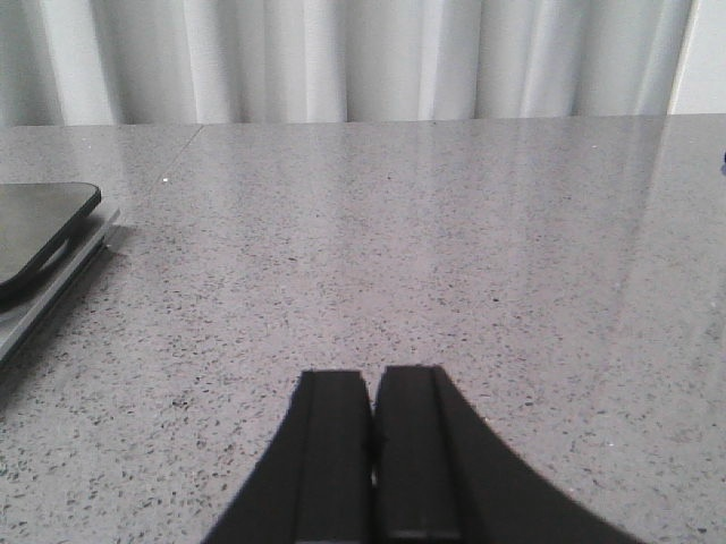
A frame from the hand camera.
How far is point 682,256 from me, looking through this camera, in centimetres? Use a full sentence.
Looking through the camera, point 682,256 is about 35.6 cm away.
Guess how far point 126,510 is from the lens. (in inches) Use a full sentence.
Point 126,510 has a depth from the camera of 7.5 in.
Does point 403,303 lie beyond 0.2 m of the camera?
Yes.
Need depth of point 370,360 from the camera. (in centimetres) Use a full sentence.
From the viewpoint of this photo, point 370,360 is 26.1 cm away.
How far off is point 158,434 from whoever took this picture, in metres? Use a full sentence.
The distance from the camera to point 158,434 is 0.220 m.
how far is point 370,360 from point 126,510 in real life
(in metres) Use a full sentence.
Point 126,510 and point 370,360 are 0.116 m apart.
